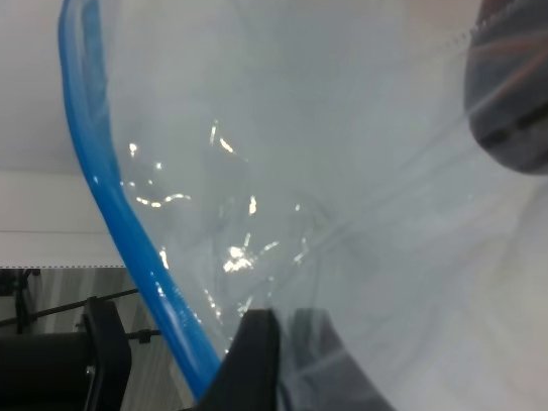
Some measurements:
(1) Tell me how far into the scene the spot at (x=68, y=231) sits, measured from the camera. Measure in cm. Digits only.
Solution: 169.7
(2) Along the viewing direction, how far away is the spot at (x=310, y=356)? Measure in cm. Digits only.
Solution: 10.0
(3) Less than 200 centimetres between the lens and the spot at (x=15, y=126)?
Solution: Yes
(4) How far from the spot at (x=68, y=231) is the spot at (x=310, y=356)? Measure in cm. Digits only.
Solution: 169.7
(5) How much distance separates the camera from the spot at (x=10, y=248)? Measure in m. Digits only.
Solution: 1.658
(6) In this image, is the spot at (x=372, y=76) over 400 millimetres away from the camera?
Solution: No
